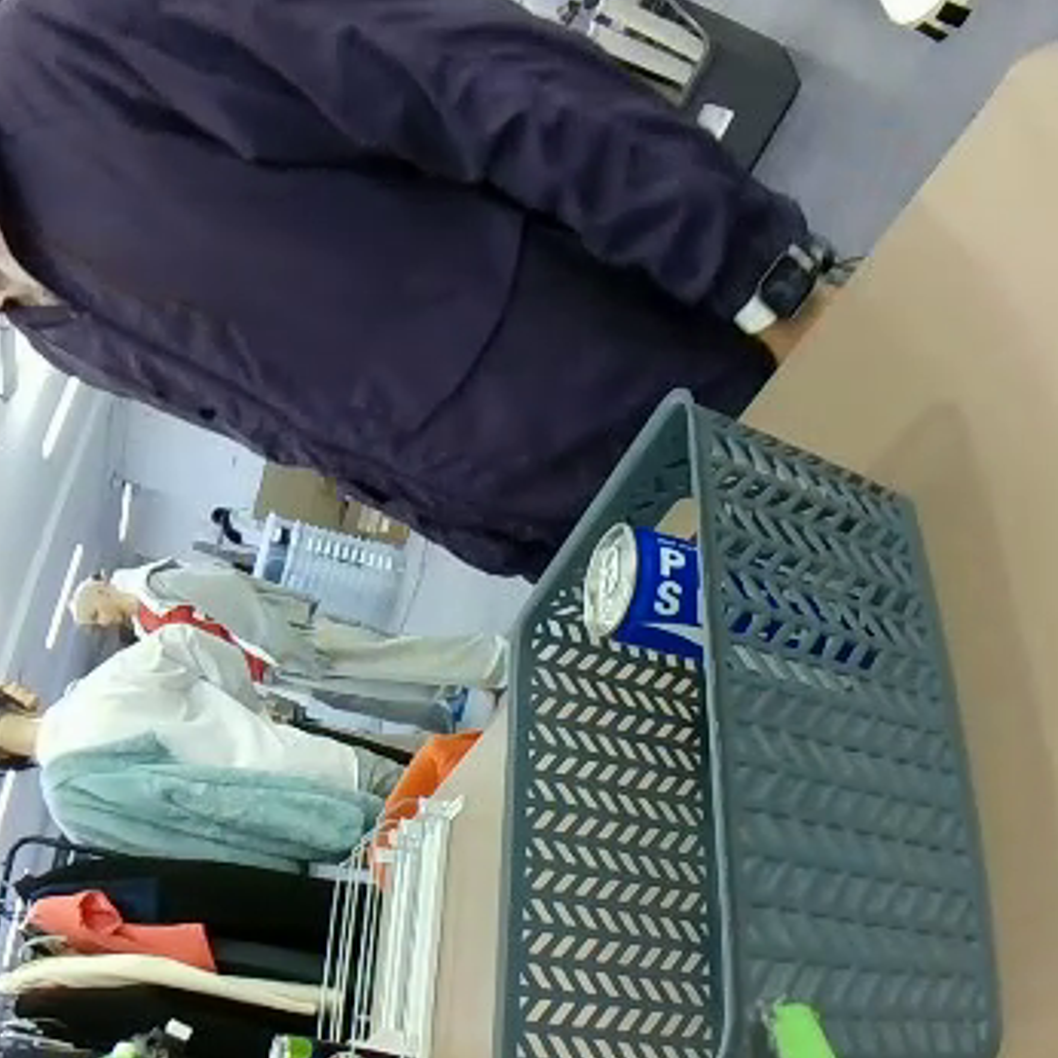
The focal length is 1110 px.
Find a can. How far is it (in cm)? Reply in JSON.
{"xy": [643, 573], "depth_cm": 52.9}
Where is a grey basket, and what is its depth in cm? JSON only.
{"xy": [744, 830], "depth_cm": 37.3}
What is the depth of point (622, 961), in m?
0.528
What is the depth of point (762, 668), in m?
0.406
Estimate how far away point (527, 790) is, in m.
0.554
